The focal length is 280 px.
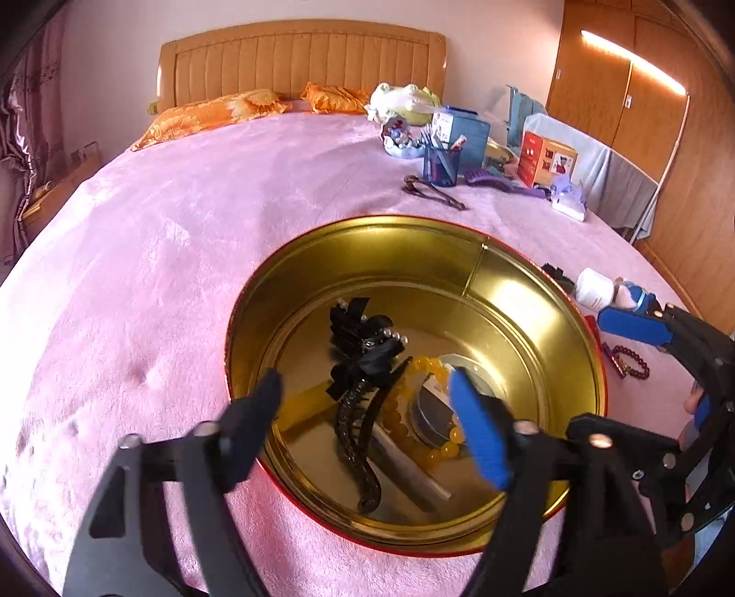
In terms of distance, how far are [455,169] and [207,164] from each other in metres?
0.61

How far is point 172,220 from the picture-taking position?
0.38 metres

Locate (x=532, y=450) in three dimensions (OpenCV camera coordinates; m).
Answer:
(0.047, 0.042, 0.060)

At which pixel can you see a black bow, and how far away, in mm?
(354, 321), 230 mm

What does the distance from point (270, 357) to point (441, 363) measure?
0.449ft

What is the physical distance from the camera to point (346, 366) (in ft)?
0.68

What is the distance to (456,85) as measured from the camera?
142.7cm

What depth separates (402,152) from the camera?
699 mm

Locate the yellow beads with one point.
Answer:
(457, 435)

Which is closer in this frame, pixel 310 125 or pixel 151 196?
pixel 151 196

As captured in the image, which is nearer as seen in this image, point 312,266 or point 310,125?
point 312,266

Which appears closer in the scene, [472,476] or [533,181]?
[472,476]

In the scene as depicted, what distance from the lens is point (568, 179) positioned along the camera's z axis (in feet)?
1.86

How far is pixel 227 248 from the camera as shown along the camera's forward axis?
1.081ft

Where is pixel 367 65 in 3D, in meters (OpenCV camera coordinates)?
(0.014, -1.380, 1.223)

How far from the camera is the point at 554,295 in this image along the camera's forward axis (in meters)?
0.21

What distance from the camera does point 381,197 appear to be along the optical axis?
1.549 ft

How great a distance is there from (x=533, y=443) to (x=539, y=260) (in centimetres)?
43.4

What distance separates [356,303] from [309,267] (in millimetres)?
51
